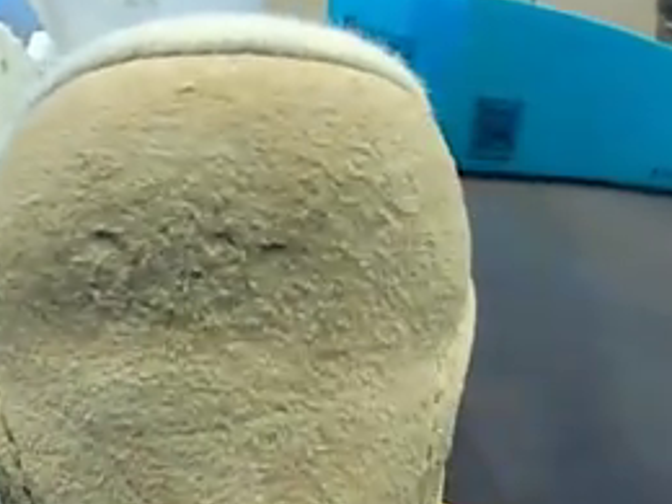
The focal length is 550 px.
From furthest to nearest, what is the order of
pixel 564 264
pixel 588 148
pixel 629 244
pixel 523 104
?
pixel 588 148 > pixel 523 104 > pixel 629 244 > pixel 564 264

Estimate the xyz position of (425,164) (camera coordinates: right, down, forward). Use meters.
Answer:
(0.011, -0.010, 0.063)

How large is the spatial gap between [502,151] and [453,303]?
0.37 meters

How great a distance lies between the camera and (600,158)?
17.36 inches

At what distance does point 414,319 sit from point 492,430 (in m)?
0.13

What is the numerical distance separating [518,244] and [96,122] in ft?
0.95

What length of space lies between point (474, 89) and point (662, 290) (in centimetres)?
19.3

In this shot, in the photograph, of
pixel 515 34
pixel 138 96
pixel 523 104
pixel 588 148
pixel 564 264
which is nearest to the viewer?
pixel 138 96

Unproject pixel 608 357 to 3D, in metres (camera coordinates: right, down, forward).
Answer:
(0.123, 0.042, 0.218)

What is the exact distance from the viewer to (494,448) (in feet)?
0.54

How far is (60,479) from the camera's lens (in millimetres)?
53

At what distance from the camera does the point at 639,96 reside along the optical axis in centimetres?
42.4

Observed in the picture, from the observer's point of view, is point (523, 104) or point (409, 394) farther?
point (523, 104)

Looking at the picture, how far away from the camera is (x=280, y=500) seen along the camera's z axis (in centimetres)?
5.8

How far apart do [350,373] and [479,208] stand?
12.25 inches

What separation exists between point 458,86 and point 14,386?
0.38 meters

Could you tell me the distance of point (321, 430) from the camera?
2.35 inches

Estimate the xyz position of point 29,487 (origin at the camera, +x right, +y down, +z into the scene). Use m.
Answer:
(-0.035, 0.028, 0.052)

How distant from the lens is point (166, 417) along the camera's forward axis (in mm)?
55

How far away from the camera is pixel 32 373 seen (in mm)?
52

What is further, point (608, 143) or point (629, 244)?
point (608, 143)

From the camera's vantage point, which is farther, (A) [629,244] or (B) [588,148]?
(B) [588,148]

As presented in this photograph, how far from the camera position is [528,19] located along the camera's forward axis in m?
0.37
